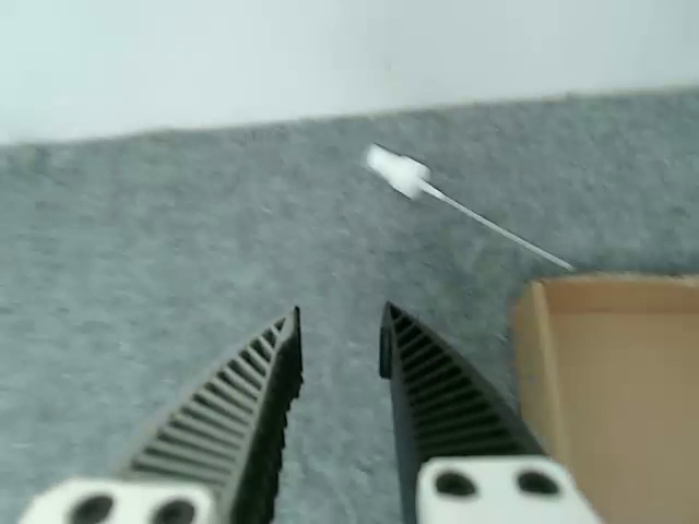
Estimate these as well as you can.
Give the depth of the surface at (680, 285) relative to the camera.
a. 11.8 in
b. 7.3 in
a. 11.8 in
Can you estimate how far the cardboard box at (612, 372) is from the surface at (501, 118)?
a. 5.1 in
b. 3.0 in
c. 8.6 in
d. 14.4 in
c. 8.6 in
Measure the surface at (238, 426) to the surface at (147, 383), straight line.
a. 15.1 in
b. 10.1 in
b. 10.1 in
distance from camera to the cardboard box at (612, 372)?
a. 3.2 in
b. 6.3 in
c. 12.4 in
c. 12.4 in
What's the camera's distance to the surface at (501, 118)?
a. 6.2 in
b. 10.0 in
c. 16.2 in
c. 16.2 in
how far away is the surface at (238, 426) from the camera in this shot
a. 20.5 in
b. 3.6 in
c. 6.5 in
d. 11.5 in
b. 3.6 in
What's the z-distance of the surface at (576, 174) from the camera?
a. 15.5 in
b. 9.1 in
a. 15.5 in
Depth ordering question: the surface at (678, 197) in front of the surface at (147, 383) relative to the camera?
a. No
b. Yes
a. No
